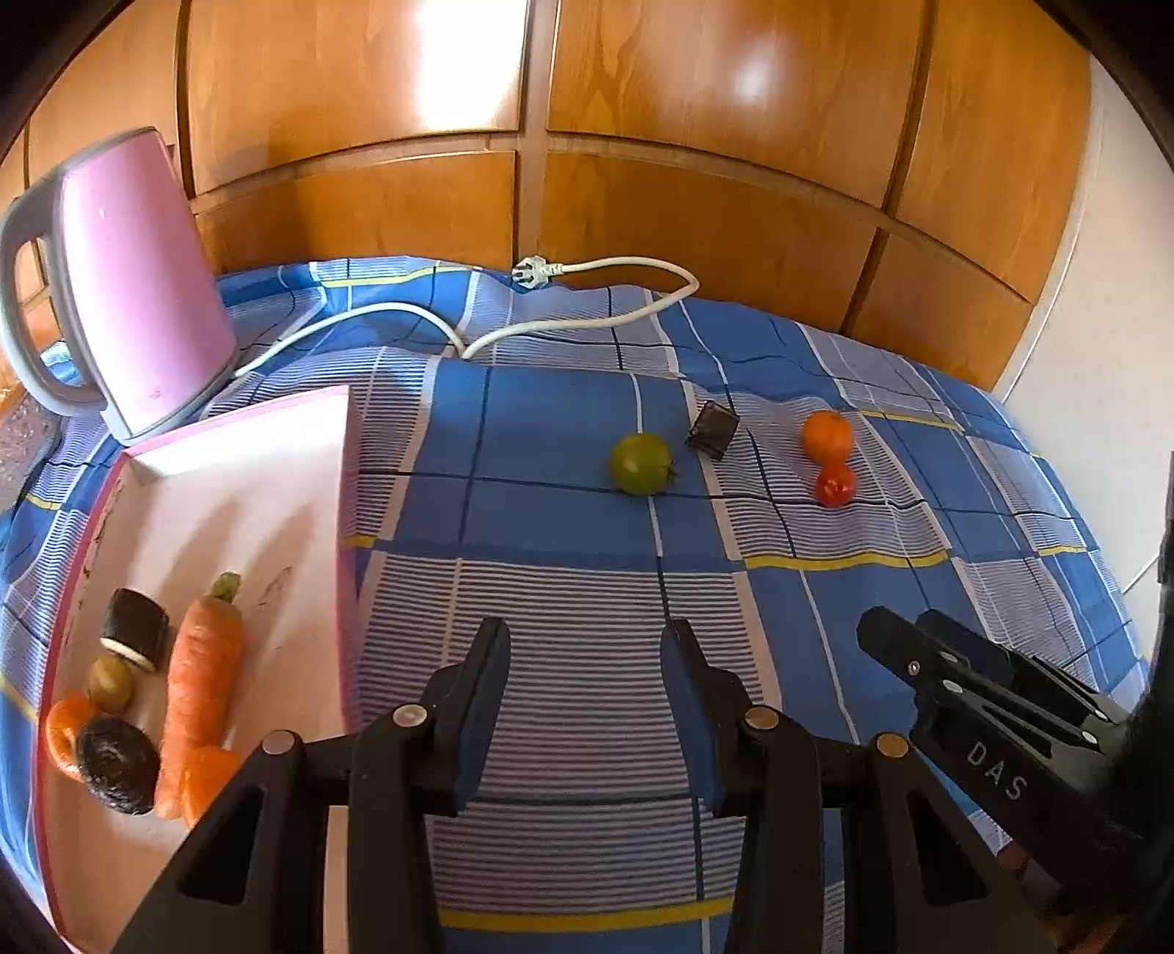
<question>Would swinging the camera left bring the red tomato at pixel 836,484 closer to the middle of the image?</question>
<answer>no</answer>
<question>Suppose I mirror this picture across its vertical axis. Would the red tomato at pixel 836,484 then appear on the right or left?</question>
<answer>left</answer>
